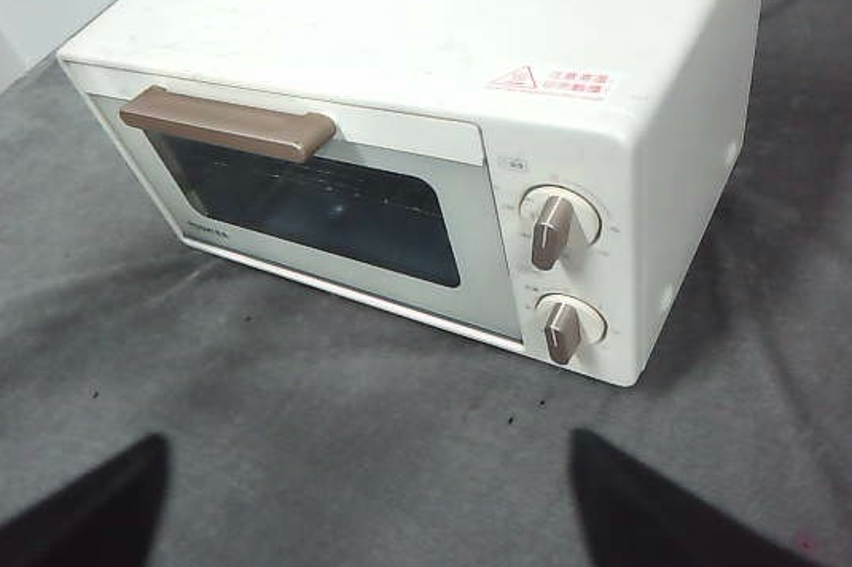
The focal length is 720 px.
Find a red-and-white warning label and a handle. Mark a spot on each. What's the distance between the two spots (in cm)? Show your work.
Red-and-white warning label: at (540, 80), depth ~ 30.1 cm
Handle: at (254, 131), depth ~ 35.8 cm
Difference across the image ~ 12.9 cm
Depth difference = 35.8 - 30.1 = 5.7 cm
Straight-line distance = sqrt(difference across the image**2 + depth difference**2) = sqrt(12.9**2 + 5.7**2) = 14.1 cm
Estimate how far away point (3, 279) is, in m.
0.649
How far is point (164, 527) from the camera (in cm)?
44.3
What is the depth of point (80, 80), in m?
0.458
